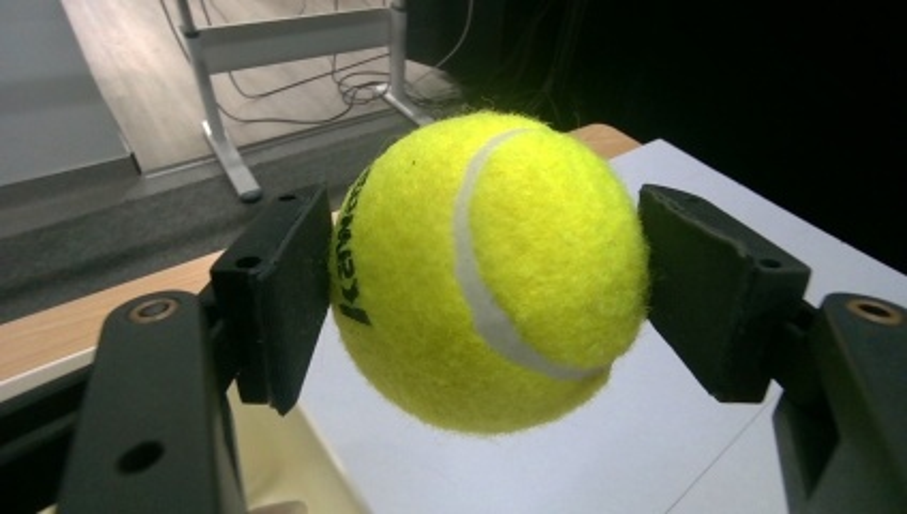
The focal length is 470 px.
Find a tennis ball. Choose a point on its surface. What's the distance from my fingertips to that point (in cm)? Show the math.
Where the fingertips would meet: at (473, 236), depth ≈ 10.8 cm
Tennis ball: at (488, 253), depth ≈ 8.1 cm
Ahead = object depth − fingertip depth = 8.1 − 10.8 = -2.7 cm
Right of the fingertips ≈ 0.2 cm
Down from the fingertips ≈ 0.4 cm
Total distance = √(ahead² + right² + down²) = √((-2.7)² + 0.2² + 0.4²) = 2.7 cm
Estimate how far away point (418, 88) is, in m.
2.294
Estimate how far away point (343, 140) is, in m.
1.883
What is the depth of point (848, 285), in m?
0.475
